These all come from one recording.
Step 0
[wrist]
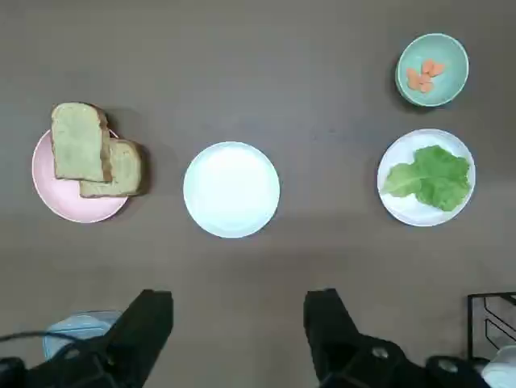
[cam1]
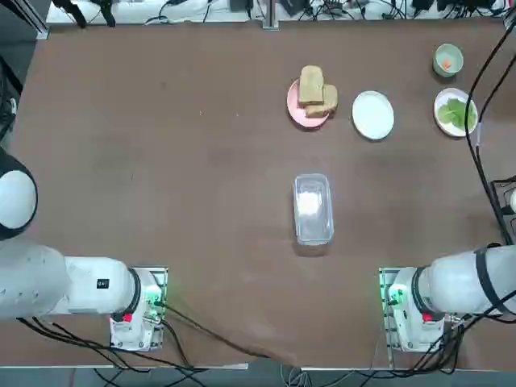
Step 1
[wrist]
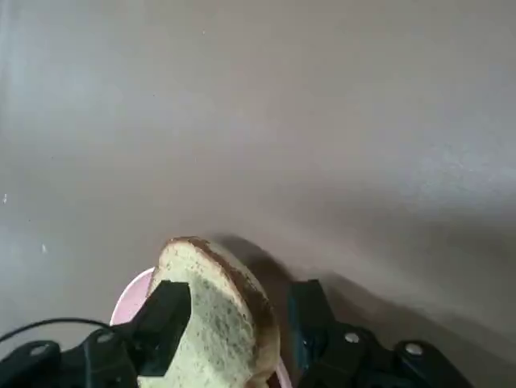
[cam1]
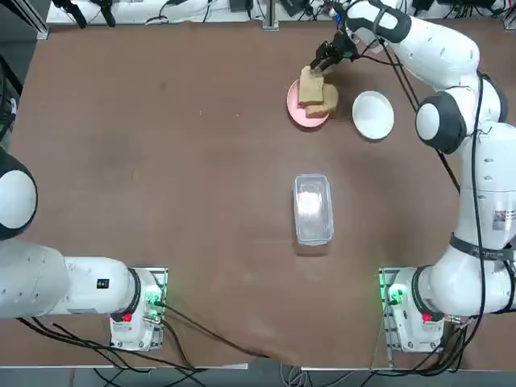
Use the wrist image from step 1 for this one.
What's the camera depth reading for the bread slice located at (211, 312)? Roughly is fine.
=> From the lens, the bread slice located at (211, 312) is about 0.17 m away.
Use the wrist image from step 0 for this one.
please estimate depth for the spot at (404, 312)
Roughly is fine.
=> The spot at (404, 312) appears at a camera distance of 0.64 m.
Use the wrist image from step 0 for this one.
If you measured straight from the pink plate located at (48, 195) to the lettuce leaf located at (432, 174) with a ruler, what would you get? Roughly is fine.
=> The 3D distance between the pink plate located at (48, 195) and the lettuce leaf located at (432, 174) comes to 0.74 m.
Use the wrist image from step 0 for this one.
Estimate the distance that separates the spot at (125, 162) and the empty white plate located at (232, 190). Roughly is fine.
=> The distance of the spot at (125, 162) from the empty white plate located at (232, 190) is about 0.20 m.
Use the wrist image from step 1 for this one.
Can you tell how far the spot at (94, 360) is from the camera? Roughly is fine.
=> The range from the camera to the spot at (94, 360) is 0.08 m.
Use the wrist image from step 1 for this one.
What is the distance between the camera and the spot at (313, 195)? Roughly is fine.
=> In camera coordinates, the spot at (313, 195) has a depth of 0.20 m.
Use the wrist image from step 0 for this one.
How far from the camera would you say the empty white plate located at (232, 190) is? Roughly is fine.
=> From the lens, the empty white plate located at (232, 190) is about 0.61 m away.
